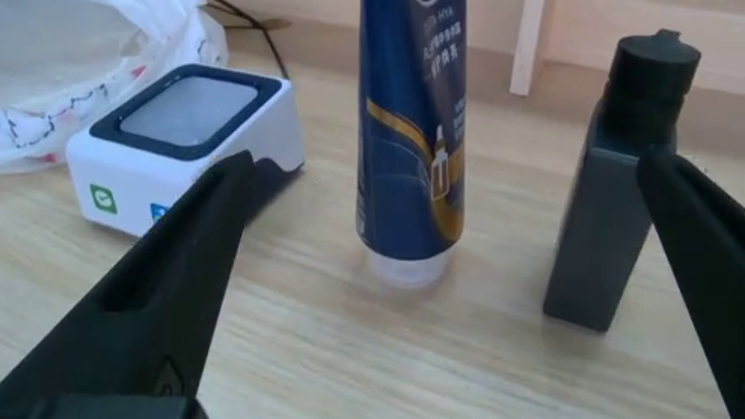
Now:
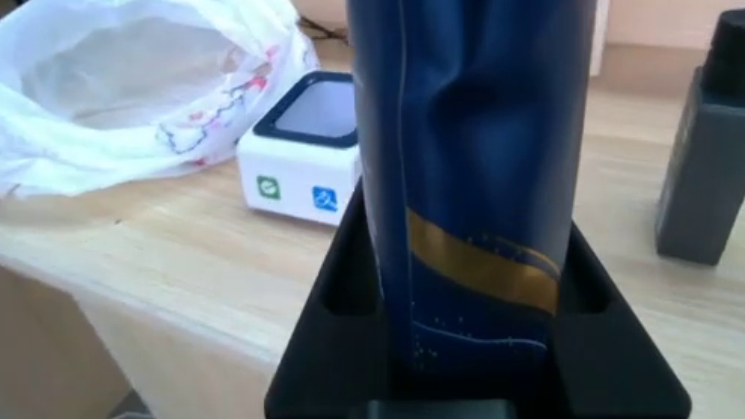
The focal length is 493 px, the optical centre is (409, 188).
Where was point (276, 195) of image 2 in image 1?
[113, 208]
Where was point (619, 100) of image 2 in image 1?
[545, 125]
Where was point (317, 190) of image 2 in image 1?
[156, 207]
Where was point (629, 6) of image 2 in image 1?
[569, 24]
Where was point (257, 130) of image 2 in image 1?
[93, 129]
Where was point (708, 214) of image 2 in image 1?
[594, 276]
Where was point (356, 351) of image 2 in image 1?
on the gripper
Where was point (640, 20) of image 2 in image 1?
[579, 39]
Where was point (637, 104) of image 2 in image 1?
[560, 131]
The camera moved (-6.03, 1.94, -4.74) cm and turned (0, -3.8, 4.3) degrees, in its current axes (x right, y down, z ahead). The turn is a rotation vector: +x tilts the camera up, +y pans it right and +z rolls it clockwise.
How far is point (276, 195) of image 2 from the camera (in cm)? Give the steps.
Match in image 1: (113, 208)
Lens distortion: small
With the camera's turn undone = (113, 208) rotated by (0, 3.8, -4.3) degrees = (158, 227)
Disparity in x = 158 - 276 = -118 px
Pixels from centre = 158 - 409 = -251 px
Depth = (focal length * move right - pixels from centre * move ahead) / disparity = (493 * (-6.03) - (-251) * (-4.74)) / (-118) = (-2972.79 - 1189.74) / (-118) = -4162.53 / (-118) = 35.3 cm
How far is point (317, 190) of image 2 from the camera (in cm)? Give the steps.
Match in image 1: (156, 207)
Lens distortion: small
With the camera's turn undone = (156, 207) rotated by (0, 3.8, -4.3) degrees = (198, 224)
Disparity in x = 198 - 317 = -119 px
Pixels from centre = 198 - 409 = -211 px
Depth = (focal length * move right - pixels from centre * move ahead) / disparity = (493 * (-6.03) - (-211) * (-4.74)) / (-119) = (-2972.79 - 1000.14) / (-119) = -3972.93 / (-119) = 33.4 cm
